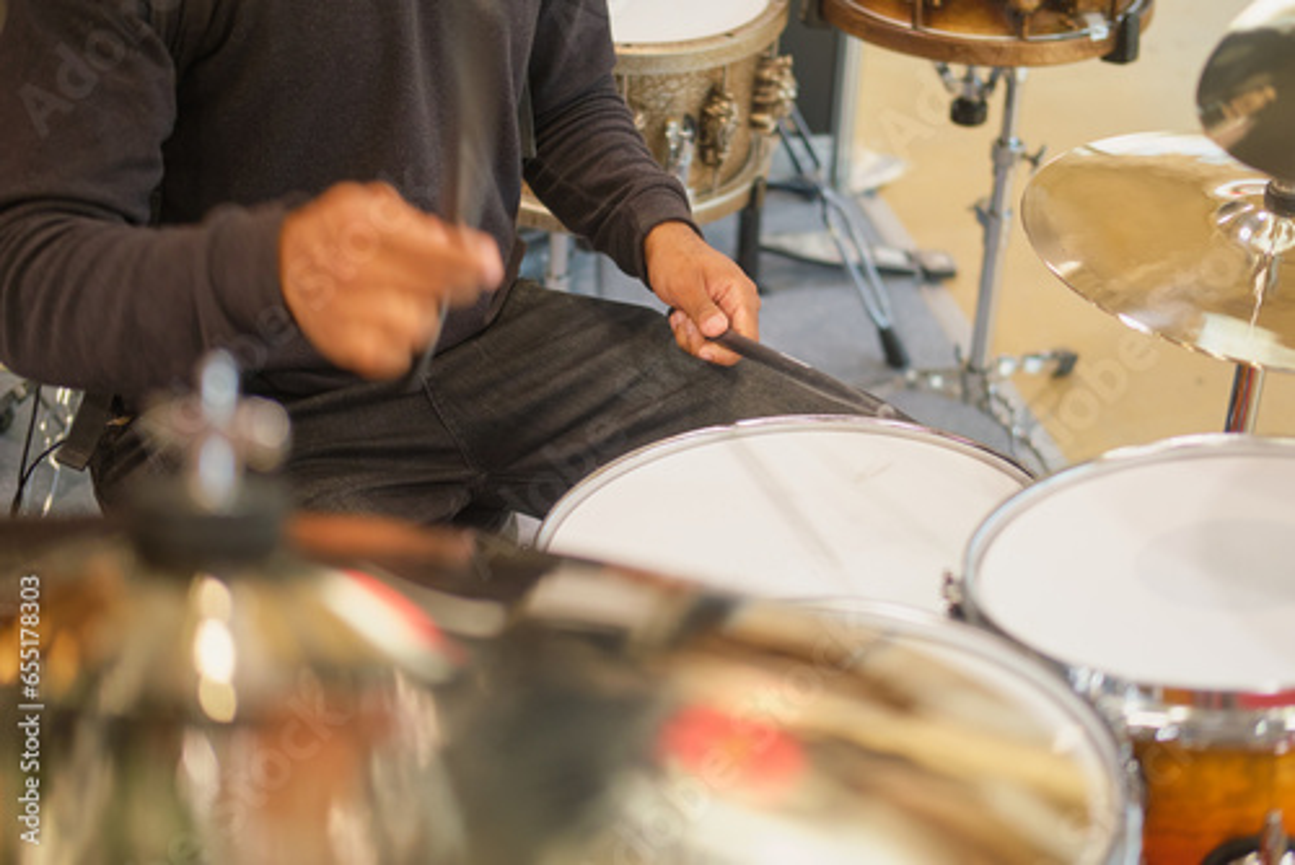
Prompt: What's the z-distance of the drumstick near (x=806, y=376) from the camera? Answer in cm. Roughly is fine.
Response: 190 centimeters

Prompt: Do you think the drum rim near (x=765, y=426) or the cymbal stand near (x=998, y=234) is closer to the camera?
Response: the drum rim

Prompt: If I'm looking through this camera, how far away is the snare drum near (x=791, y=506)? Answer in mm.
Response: 1754 millimeters

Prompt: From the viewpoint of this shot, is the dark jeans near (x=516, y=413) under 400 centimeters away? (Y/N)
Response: Y

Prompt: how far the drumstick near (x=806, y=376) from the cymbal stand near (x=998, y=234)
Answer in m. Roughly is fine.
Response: 0.79 meters

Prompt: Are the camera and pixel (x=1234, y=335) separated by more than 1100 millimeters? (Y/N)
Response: Y

